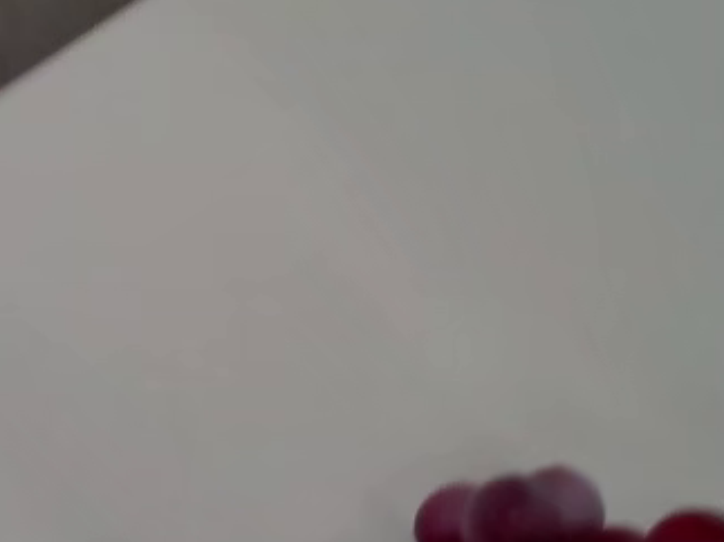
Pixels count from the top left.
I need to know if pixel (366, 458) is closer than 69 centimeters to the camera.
Yes.
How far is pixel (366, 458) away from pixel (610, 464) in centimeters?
5.1
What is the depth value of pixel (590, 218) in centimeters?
30.9
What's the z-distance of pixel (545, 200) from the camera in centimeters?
31.5
